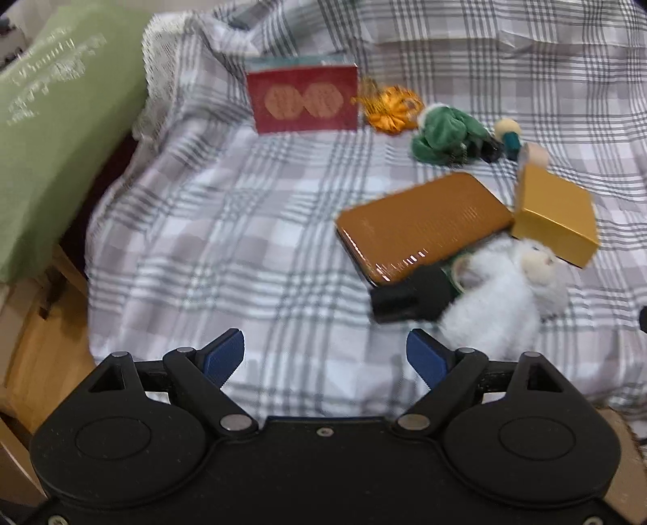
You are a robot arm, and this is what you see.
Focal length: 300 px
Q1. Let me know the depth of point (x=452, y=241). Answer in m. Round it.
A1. Depth: 0.22 m.

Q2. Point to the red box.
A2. (x=303, y=99)

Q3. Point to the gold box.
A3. (x=554, y=220)

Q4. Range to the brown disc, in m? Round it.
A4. The camera can't see the brown disc from here.

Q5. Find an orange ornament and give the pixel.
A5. (x=390, y=109)

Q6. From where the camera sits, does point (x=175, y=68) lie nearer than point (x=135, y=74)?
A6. No

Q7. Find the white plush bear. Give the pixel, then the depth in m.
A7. (x=506, y=291), 0.16 m

